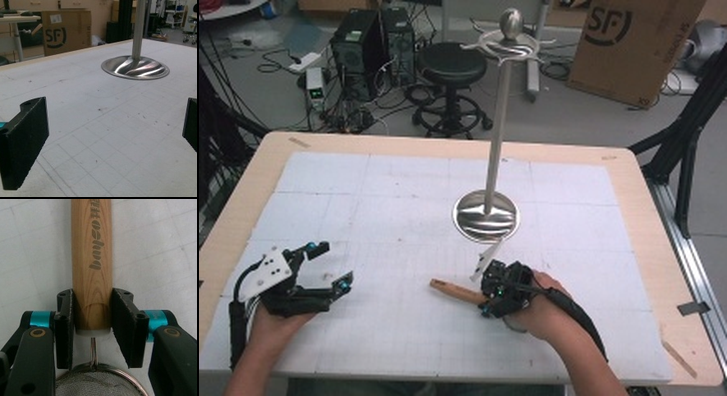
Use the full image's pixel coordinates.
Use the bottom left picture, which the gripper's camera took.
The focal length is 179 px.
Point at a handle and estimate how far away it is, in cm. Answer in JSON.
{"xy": [92, 247], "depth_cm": 8.4}
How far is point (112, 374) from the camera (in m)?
0.092
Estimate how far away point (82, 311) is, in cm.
8.8
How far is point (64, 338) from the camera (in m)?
0.069
